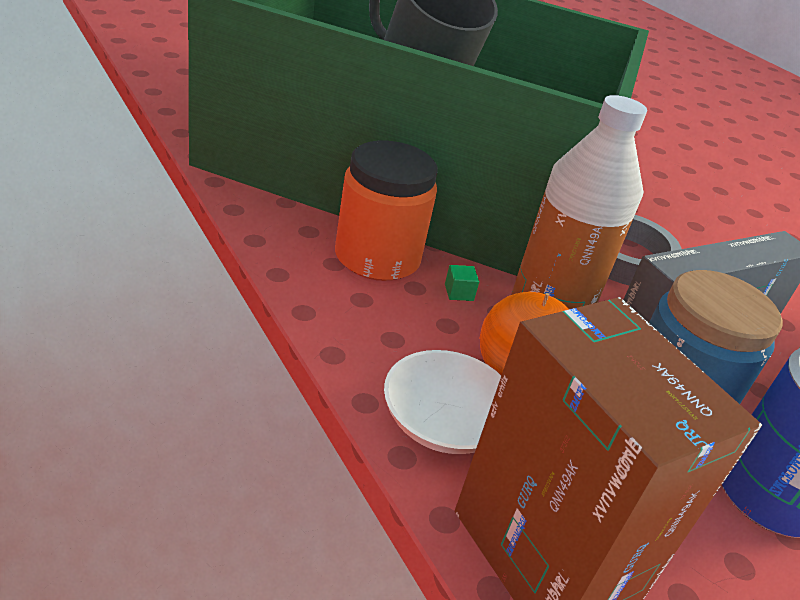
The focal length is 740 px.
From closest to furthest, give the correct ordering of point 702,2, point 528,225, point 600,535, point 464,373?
point 600,535 < point 464,373 < point 528,225 < point 702,2

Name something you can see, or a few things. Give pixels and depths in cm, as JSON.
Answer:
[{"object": "box", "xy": [596, 456], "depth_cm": 33.5}, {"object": "bowl", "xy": [441, 399], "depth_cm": 52.9}]

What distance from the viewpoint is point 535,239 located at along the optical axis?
57.4 centimetres

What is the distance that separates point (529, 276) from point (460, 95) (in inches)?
6.20

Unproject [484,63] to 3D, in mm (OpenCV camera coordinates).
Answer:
(95, -266, 835)

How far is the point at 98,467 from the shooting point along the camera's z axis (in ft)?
4.082

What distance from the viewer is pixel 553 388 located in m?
0.353

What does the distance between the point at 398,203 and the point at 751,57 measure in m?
1.102

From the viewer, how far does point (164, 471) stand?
126.0 centimetres

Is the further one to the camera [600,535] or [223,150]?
[223,150]

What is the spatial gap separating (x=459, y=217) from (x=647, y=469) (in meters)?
0.387

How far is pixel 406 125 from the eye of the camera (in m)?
0.633

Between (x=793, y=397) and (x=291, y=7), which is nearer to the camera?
(x=793, y=397)

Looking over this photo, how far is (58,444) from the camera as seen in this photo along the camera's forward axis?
1.267m

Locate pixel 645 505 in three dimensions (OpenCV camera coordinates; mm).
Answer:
(107, 90, 325)

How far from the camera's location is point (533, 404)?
0.369 meters

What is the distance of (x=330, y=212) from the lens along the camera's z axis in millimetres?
708

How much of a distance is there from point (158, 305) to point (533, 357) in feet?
4.455
